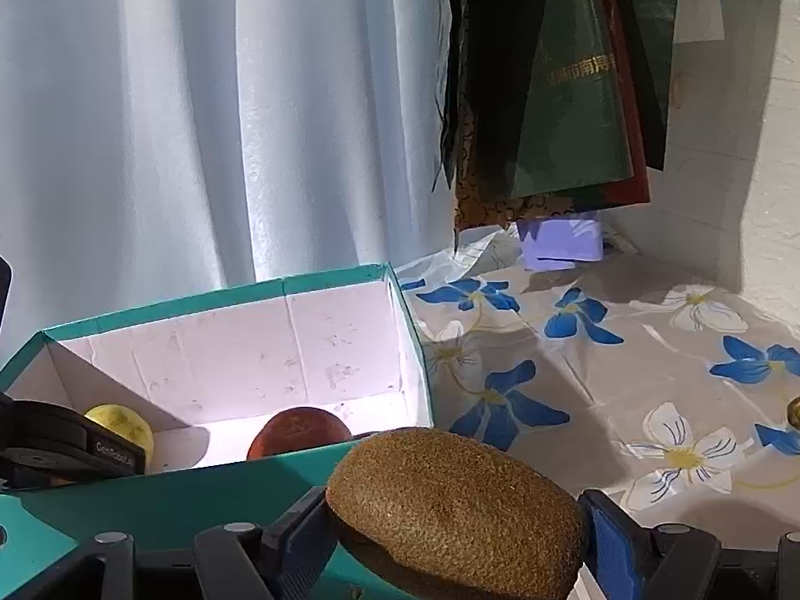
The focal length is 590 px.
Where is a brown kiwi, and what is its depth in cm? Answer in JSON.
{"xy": [459, 523], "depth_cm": 11.4}
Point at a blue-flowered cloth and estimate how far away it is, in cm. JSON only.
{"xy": [684, 381], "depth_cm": 42.8}
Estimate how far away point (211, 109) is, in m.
0.487
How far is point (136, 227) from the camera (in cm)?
50.3
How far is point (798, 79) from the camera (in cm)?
40.0
